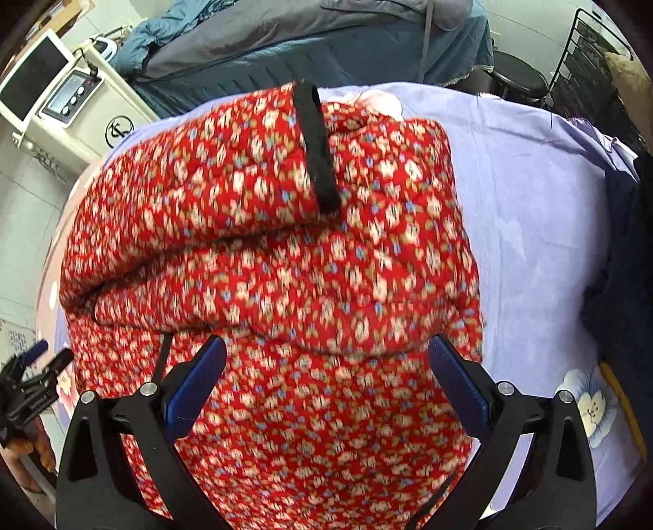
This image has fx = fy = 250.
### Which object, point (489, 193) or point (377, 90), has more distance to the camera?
Point (377, 90)

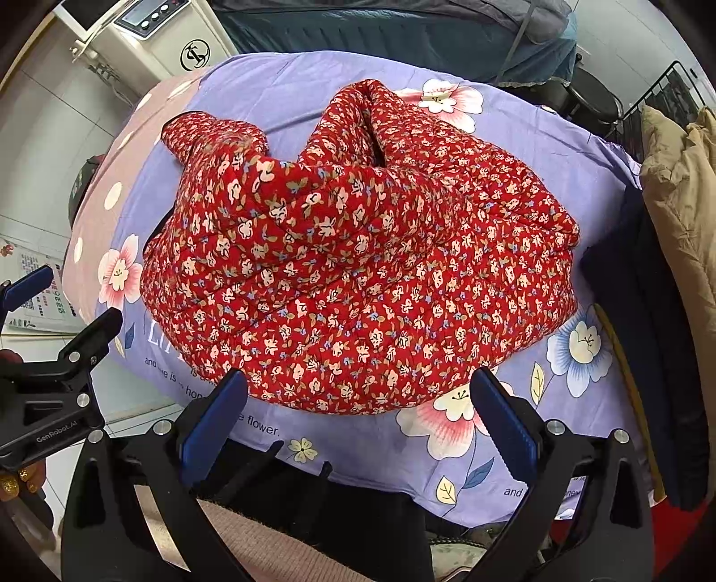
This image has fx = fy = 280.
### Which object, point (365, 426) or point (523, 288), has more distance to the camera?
Point (365, 426)

